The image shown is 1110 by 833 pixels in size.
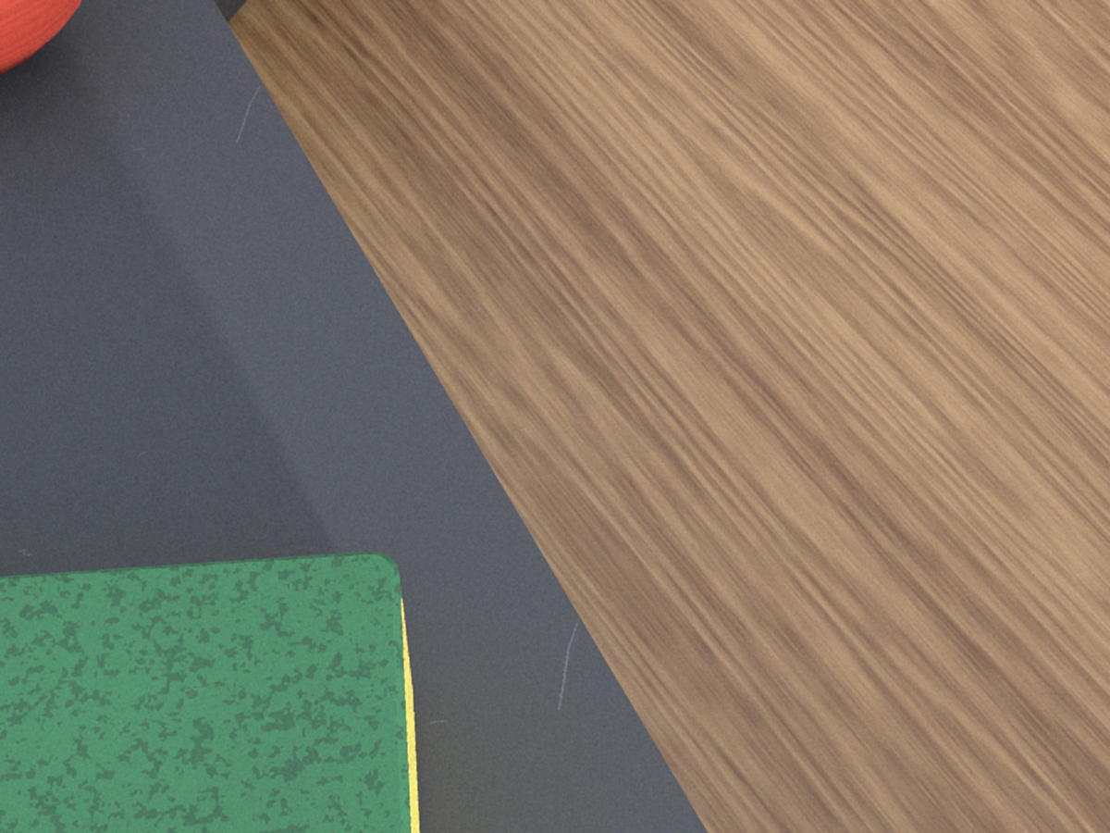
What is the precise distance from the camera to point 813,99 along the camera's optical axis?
1.867ft

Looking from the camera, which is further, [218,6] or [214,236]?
[218,6]

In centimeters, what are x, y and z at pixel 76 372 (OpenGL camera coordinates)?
(-7.9, 0.7, -29.0)

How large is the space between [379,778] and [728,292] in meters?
0.331

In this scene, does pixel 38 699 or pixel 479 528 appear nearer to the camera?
pixel 38 699

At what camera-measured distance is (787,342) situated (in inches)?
20.15

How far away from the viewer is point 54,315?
0.297m

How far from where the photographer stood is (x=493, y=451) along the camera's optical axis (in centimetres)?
48.8

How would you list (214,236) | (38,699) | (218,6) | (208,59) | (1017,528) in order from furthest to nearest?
(218,6)
(1017,528)
(208,59)
(214,236)
(38,699)

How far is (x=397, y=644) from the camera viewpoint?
22.0cm

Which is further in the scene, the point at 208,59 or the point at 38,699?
the point at 208,59

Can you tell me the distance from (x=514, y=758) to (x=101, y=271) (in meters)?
0.115

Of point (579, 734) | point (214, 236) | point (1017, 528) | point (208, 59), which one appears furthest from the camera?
point (1017, 528)

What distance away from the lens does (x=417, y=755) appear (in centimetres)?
25.2

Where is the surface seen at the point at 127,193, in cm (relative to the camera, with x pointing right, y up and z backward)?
(-7.6, 4.0, -31.2)

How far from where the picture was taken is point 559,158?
552 mm

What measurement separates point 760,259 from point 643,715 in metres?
0.156

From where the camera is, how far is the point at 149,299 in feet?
0.981

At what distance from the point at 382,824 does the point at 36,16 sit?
0.165 metres

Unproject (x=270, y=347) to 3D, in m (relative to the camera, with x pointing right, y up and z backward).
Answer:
(-0.048, 0.012, -0.293)

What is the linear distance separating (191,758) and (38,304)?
0.377 ft

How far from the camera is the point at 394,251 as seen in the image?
0.529m

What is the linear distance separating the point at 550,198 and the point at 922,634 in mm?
179
